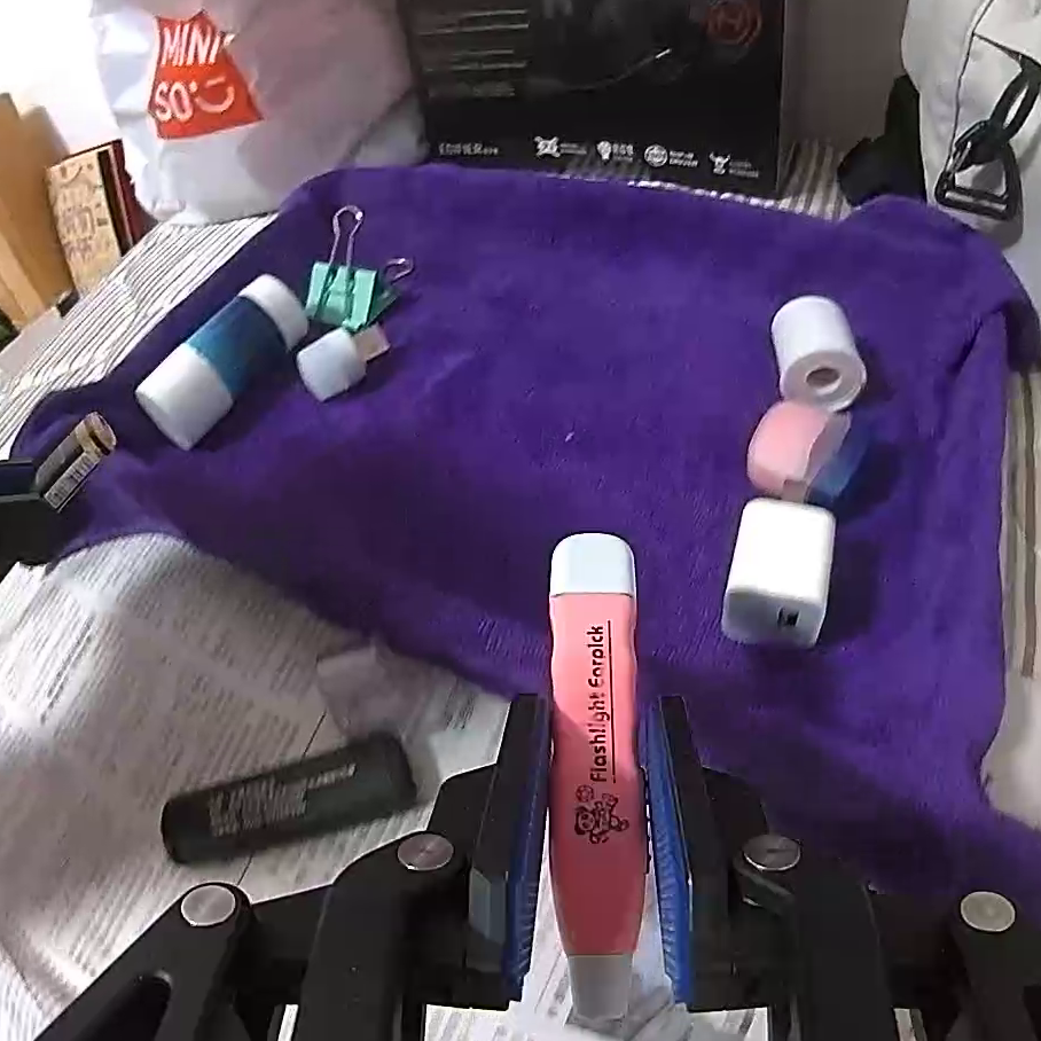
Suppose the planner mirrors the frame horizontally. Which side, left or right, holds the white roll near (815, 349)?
Left.
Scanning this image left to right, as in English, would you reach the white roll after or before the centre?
After.
